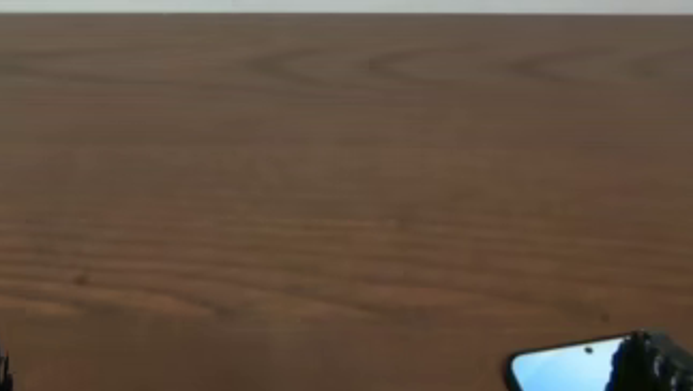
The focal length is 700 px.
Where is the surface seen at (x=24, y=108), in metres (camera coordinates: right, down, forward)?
(-0.222, -0.060, 0.464)

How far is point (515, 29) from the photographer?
58.8cm

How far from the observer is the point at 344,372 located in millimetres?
304

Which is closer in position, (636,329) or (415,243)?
(636,329)

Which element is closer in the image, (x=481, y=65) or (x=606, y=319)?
(x=606, y=319)

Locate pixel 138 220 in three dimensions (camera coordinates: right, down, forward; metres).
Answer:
(-0.113, 0.013, 0.376)

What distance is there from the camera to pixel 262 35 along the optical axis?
0.565 metres

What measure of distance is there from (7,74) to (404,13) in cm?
33.1

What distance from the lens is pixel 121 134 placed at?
0.443 meters

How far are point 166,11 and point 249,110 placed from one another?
191 mm

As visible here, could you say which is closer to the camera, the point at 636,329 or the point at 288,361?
the point at 288,361

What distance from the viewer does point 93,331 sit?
0.314 meters

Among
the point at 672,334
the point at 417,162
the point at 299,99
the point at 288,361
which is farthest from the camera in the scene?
the point at 299,99

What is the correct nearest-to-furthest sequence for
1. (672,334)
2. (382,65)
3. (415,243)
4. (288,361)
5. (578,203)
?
(288,361) < (672,334) < (415,243) < (578,203) < (382,65)

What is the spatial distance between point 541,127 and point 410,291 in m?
0.179

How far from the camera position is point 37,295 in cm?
33.0

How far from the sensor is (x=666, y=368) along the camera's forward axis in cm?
8.8

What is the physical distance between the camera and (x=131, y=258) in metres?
0.353

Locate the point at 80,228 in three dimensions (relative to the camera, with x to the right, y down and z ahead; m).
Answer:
(-0.143, 0.018, 0.369)

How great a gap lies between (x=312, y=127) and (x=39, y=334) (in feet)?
0.696

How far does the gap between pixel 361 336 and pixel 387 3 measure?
366 mm

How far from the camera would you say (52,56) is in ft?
1.732

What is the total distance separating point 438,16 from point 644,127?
0.697 feet
